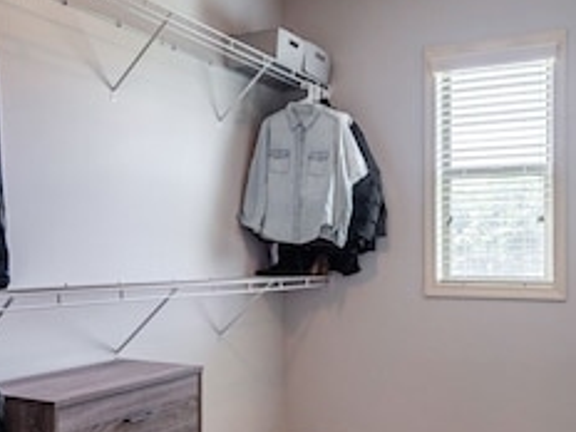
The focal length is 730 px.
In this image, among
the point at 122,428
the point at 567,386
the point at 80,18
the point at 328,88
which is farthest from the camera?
the point at 328,88

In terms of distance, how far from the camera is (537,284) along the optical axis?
3544 mm

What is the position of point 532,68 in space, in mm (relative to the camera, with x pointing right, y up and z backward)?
(1166, 701, -3614)

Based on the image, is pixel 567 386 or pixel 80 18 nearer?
pixel 80 18

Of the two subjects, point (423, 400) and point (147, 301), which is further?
point (423, 400)

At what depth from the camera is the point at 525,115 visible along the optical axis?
3.63 metres

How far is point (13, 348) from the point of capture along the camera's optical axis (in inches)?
93.6

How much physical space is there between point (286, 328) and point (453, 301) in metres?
0.95

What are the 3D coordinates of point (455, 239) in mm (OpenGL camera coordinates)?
(846, -129, -3758)

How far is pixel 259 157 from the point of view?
368 centimetres

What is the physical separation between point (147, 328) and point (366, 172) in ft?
4.48

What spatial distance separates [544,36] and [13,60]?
244cm

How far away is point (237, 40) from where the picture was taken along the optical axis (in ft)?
11.5

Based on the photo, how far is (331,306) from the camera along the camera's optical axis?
398 centimetres

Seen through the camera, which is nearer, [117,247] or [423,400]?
[117,247]

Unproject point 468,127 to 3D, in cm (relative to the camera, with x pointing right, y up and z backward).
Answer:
(90, 44, -376)

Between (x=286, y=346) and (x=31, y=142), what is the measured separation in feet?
6.84

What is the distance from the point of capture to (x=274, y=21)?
13.5ft

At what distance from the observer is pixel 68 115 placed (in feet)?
8.62

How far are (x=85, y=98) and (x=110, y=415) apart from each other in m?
1.20

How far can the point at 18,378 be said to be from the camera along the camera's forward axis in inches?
93.0

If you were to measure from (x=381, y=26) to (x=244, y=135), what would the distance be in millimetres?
937

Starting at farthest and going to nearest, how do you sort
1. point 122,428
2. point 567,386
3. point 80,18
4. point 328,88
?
point 328,88
point 567,386
point 80,18
point 122,428
